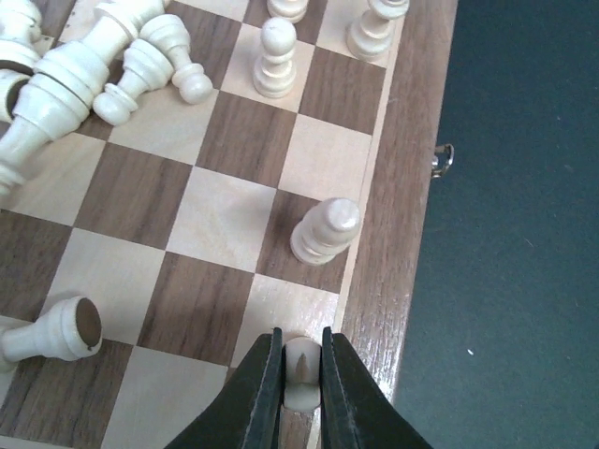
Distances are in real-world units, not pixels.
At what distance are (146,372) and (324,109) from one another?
10.9 centimetres

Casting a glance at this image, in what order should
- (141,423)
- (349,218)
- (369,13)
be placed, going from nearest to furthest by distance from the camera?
(349,218) < (141,423) < (369,13)

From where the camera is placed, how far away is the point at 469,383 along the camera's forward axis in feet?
0.496

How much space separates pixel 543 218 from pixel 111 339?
18.7 centimetres

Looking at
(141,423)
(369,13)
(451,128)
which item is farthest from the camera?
(451,128)

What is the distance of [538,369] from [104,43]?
8.21 inches

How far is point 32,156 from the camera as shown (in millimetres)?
117

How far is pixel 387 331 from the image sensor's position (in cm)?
12.6

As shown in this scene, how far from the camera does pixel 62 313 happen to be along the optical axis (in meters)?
0.097

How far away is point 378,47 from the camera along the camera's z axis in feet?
0.463

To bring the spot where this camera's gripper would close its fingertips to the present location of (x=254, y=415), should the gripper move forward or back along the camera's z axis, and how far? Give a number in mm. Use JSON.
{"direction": "back", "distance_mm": 40}

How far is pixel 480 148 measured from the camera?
174 mm

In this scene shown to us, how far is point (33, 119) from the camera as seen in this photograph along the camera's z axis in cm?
10.6

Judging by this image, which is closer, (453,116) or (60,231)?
(60,231)

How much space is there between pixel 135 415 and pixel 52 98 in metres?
0.097

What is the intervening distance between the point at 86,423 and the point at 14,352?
29mm

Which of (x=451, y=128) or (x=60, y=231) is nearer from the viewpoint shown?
(x=60, y=231)

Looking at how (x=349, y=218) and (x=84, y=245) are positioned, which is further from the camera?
(x=84, y=245)

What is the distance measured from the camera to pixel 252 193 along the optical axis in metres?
0.128

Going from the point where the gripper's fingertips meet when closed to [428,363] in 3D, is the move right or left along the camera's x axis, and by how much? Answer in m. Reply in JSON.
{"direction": "right", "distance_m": 0.052}

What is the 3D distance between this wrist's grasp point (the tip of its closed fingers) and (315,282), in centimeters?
3.3

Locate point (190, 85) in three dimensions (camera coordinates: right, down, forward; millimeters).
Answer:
(-37, -47, 122)

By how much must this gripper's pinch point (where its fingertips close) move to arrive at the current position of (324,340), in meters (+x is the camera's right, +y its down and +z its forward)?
(0.005, -0.007, -0.011)

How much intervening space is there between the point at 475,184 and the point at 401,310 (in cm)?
7.9

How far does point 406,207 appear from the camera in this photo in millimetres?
137

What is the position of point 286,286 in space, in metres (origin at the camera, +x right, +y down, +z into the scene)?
(-0.005, 0.020, 0.124)

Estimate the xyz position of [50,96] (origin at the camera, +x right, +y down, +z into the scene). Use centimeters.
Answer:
(-7.4, -3.8, 10.6)
